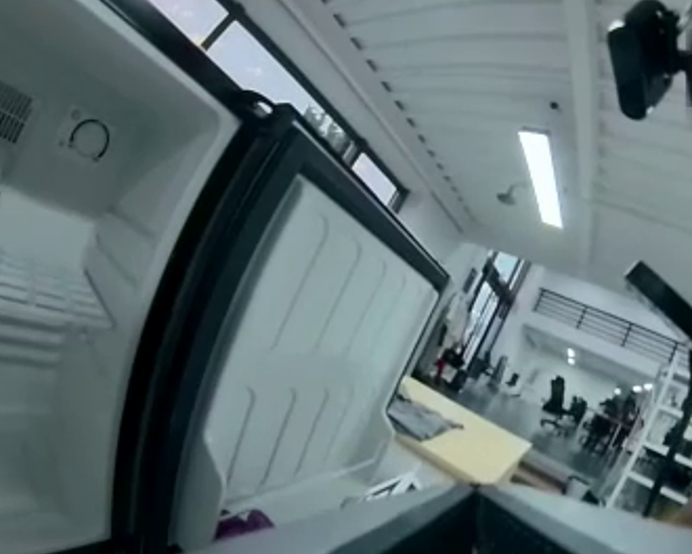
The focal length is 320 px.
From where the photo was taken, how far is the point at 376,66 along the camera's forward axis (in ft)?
7.909

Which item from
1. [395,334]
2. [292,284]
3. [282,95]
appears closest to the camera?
[292,284]

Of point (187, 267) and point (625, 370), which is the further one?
point (625, 370)

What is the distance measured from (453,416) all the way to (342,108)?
2.693m

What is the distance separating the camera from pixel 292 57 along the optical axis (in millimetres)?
2428

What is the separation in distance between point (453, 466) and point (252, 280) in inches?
37.22

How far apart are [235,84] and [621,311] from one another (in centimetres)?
445.7

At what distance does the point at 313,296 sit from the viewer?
0.331 metres

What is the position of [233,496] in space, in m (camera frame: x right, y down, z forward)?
(-0.143, 0.234, 0.321)

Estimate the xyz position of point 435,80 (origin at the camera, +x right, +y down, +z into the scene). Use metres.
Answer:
(0.559, -1.482, 2.193)

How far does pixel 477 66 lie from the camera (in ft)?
5.955

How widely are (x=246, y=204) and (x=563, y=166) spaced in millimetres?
2660

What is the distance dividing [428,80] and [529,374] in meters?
3.608

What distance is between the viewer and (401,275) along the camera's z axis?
427 mm

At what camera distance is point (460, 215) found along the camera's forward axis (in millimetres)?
3893

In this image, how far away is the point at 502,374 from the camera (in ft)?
12.270

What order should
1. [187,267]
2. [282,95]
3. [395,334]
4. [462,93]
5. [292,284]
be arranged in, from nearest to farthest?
1. [187,267]
2. [292,284]
3. [395,334]
4. [462,93]
5. [282,95]

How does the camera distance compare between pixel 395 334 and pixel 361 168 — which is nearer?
pixel 395 334

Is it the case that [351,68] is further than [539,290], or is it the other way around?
[539,290]

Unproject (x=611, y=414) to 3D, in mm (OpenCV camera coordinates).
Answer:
(3156, 1651, 2699)

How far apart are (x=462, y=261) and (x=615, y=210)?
84.81 inches

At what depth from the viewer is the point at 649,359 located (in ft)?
8.642

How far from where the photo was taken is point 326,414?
40.8 cm
